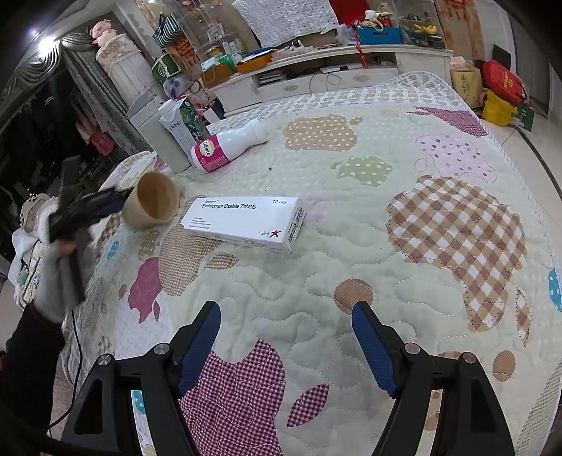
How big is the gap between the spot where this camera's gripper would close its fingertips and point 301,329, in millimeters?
20

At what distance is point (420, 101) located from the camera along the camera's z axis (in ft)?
0.776

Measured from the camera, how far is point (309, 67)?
1227 mm

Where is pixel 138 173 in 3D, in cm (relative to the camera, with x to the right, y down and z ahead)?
(-43.0, -22.8, 51.6)

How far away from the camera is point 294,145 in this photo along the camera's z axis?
10.01 inches

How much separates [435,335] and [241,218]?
0.543ft

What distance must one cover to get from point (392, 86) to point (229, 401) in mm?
531

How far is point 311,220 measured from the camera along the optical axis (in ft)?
0.586

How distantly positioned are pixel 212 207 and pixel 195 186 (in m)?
0.110

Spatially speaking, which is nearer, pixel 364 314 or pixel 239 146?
pixel 364 314

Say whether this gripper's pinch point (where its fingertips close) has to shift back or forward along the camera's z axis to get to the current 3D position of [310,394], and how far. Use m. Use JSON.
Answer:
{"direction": "back", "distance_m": 0.020}

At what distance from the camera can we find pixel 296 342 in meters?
0.131

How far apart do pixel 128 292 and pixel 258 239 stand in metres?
0.209

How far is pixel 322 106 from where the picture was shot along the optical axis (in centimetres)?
30.7

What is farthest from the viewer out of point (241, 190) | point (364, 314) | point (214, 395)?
point (241, 190)

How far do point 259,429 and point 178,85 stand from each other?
2.531m

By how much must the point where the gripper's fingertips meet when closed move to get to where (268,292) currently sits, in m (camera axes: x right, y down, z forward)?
(-0.012, -0.005, 0.028)

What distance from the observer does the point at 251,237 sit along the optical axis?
0.163 metres

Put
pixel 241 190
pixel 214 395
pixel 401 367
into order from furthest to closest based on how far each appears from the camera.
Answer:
pixel 241 190 → pixel 214 395 → pixel 401 367

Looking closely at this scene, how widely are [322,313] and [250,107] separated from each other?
1907 millimetres

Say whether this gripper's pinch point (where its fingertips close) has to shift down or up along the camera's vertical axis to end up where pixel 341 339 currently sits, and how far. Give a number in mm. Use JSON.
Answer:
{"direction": "down", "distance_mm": 19}

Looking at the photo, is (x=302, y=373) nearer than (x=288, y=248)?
Yes

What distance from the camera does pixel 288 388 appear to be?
0.116 meters

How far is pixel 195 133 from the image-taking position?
290mm

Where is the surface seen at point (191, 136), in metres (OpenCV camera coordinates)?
(-0.146, -0.182, 0.291)

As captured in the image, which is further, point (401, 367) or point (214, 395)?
point (214, 395)

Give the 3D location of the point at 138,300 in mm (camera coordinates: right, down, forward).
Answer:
(-173, 61, 214)
